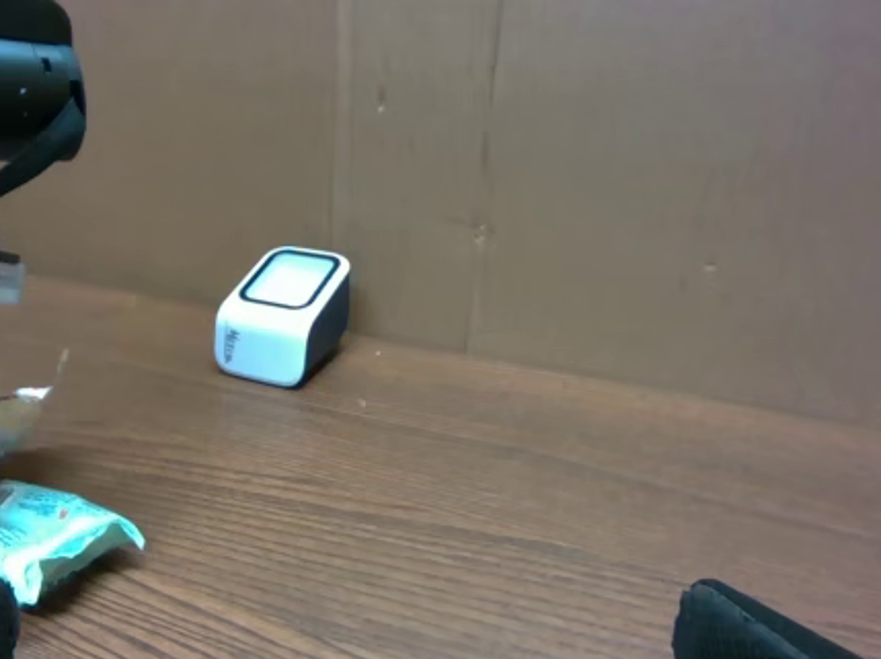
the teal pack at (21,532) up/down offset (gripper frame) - 15 cm down.
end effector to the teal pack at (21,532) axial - 20 cm.
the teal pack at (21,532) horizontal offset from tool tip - 18 cm to the left.
